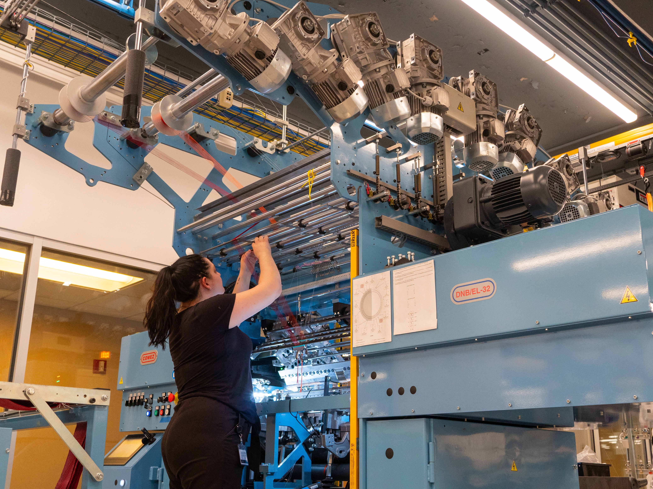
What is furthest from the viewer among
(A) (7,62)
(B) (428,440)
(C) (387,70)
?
(A) (7,62)

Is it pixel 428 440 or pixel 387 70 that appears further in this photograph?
pixel 387 70

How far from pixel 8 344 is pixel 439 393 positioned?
3770 mm

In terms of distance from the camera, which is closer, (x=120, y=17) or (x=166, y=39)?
(x=166, y=39)

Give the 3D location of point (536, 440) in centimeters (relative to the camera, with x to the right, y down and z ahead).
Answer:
(89, 83, 271)

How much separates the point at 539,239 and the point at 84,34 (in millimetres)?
4339

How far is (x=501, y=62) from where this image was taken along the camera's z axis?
5.72m

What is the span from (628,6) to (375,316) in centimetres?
290

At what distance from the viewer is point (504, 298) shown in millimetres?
2163

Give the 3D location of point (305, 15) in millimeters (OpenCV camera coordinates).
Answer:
(-89, -956, 2700)

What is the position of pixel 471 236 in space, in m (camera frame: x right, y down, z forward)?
(0.61, -0.03, 2.71)

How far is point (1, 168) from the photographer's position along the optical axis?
4.87 meters

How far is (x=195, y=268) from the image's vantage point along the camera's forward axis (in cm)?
276

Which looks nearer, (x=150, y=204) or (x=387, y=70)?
(x=387, y=70)

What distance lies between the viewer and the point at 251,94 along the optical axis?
19.9ft

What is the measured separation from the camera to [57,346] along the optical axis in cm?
513

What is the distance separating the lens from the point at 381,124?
2969 mm

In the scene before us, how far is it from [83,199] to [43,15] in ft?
4.84

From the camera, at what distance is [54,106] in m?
3.77

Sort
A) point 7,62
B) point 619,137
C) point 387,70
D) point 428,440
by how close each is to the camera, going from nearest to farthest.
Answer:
point 428,440, point 387,70, point 7,62, point 619,137

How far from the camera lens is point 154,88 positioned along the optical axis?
18.5 feet

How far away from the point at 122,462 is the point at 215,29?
243 cm

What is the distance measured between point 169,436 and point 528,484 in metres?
1.47
